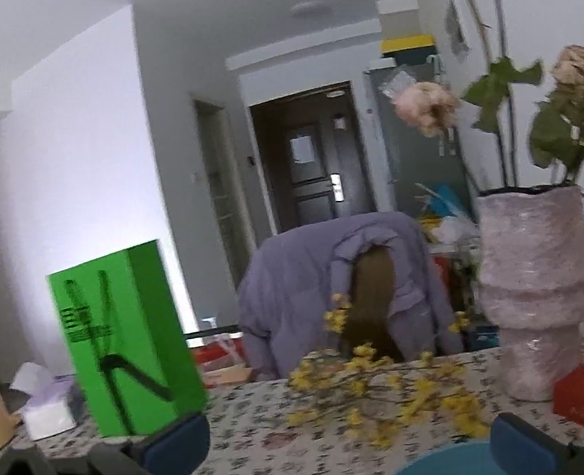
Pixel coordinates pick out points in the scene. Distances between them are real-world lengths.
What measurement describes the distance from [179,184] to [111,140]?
63.7 centimetres

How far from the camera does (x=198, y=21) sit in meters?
3.470

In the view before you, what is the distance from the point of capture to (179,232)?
3.074 metres

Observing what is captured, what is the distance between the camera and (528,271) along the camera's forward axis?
0.400 meters

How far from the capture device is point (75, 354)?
610 millimetres

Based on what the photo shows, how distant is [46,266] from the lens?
325.7 cm

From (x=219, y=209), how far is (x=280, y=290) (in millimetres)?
2839

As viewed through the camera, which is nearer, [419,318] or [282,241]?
[419,318]

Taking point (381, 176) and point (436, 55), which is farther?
point (381, 176)

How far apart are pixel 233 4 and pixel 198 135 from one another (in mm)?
1198

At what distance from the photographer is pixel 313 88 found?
4.798m

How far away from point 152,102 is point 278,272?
2.294 meters

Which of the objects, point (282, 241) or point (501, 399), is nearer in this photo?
point (501, 399)

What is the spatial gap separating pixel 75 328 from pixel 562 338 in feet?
2.206

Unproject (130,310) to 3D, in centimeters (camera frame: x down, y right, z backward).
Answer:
(9.5, -22.8, -57.3)

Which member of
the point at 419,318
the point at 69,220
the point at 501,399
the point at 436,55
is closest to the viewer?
the point at 501,399

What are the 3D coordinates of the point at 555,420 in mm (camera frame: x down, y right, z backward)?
(191, 285, -374)

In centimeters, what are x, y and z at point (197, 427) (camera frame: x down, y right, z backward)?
(5.5, -3.0, -11.9)

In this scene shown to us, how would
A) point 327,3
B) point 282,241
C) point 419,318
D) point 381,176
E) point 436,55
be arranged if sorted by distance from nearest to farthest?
point 419,318, point 282,241, point 436,55, point 327,3, point 381,176

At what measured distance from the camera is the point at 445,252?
1974 millimetres

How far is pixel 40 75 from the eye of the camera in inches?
118.99

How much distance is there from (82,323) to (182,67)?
3.459 metres

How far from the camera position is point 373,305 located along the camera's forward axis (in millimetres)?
1138
